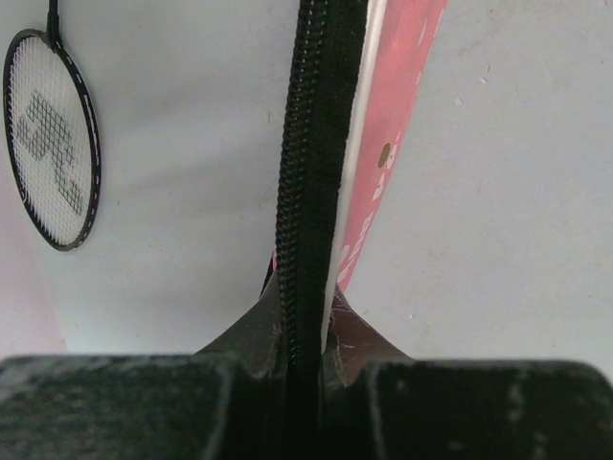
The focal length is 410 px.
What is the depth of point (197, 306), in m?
0.35
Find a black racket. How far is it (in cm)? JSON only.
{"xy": [51, 126], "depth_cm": 42.8}
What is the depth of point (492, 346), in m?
0.21
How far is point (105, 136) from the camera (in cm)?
37.7
